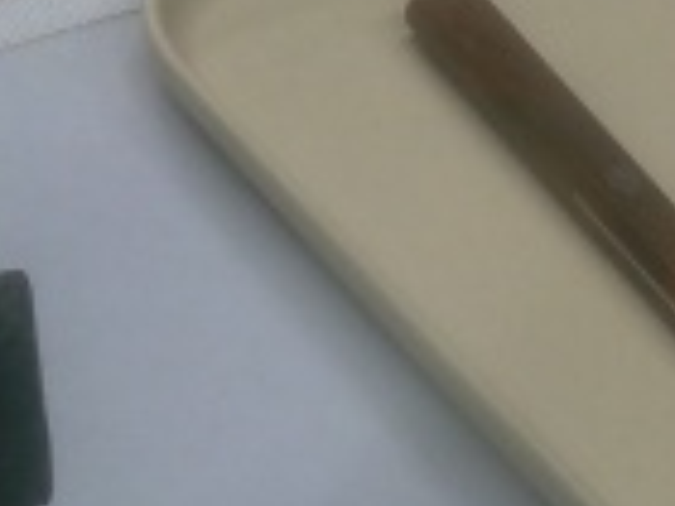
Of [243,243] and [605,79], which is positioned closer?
[243,243]

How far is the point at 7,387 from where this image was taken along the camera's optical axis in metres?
0.085

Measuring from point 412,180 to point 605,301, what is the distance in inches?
1.66

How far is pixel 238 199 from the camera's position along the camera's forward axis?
19.1 centimetres

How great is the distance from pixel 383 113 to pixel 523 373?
64 millimetres

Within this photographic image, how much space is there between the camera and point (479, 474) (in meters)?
0.162

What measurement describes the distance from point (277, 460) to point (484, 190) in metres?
0.069

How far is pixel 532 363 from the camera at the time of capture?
173 mm

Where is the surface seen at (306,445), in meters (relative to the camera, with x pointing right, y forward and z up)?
(-0.004, 0.161, -0.030)

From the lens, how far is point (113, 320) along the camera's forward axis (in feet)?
0.561

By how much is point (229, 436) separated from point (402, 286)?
4.0 centimetres

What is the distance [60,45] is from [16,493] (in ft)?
0.460

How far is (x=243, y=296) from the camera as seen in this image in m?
0.178

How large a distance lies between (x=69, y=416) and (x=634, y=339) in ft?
0.309

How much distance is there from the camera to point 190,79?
18.8cm

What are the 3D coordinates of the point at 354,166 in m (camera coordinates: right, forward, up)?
(0.004, 0.197, 0.016)

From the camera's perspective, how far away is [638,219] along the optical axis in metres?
0.186

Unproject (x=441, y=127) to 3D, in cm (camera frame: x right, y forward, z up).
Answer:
(2.1, 20.7, 2.5)

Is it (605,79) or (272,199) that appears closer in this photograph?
(272,199)

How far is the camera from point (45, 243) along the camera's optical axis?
0.179m
